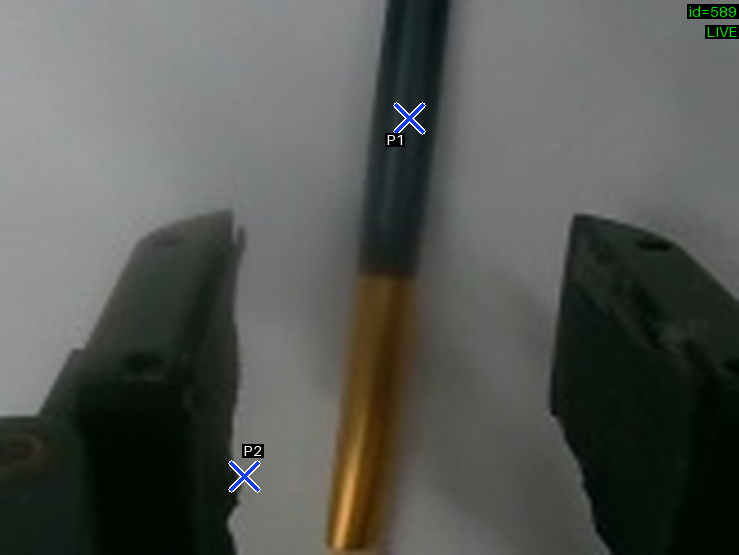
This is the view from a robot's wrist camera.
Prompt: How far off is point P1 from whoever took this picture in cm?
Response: Point P1 sits about 12.1 cm away.

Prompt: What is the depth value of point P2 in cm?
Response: Roughly 13.0 cm.

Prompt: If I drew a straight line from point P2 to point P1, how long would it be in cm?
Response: I get 5.2 cm.

